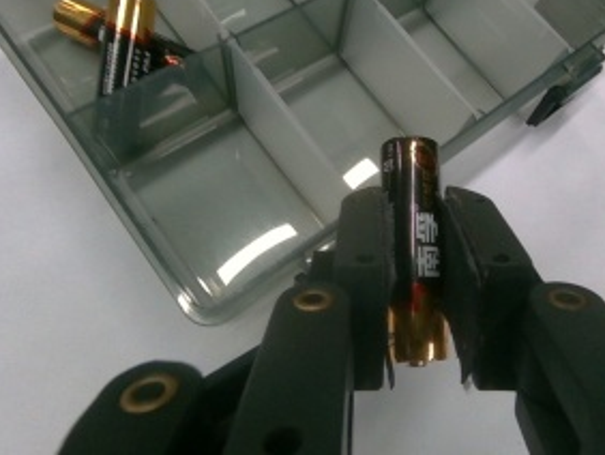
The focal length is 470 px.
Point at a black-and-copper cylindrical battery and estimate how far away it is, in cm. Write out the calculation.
Pixel: (410, 151)
Edges: (408, 137), (420, 364)
Apparent size = √((420 - 408)² + (364 - 137)²) = 227 px
Physical size ≈ 5.1 cm
Distance = focal length × physical size / apparent size = 470 × 5.1 / 227 = 10.6 cm
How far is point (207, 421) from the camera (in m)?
0.060
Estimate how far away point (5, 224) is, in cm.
14.5
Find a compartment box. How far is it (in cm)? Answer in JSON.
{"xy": [367, 41], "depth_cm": 16.7}
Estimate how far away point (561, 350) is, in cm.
6.0
